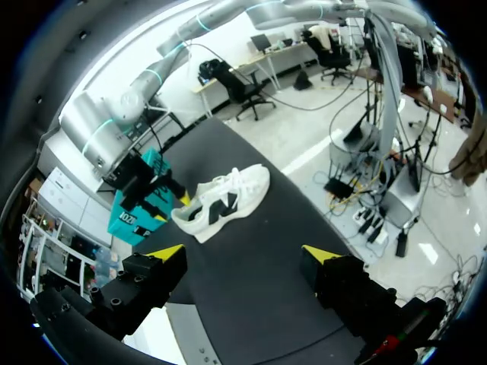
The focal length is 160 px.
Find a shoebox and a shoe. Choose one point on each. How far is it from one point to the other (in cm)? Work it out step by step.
Shoebox: at (134, 226), depth ≈ 51.1 cm
Shoe: at (225, 199), depth ≈ 39.1 cm
Offset across the image ≈ 40.4 cm
Depth offset = 51.1 − 39.1 = 12.0 cm
Distance = √(offset across the image² + depth offset²) = √(40.4² + 12.0²) = 42.1 cm
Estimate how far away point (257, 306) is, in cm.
27.6
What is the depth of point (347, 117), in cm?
151.4
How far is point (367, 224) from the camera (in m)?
0.734
